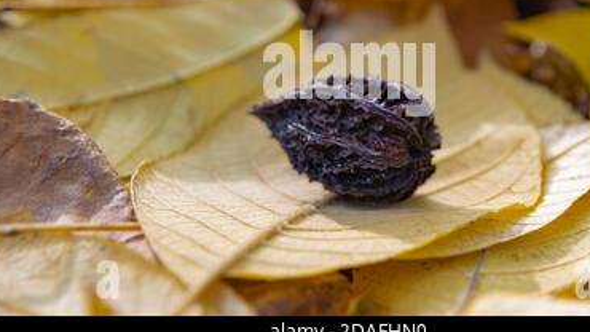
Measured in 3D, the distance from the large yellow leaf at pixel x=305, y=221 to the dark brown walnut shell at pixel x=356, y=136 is 20 millimetres.
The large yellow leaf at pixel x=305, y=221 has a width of 46 millimetres.
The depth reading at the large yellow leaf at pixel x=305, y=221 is 264 millimetres.
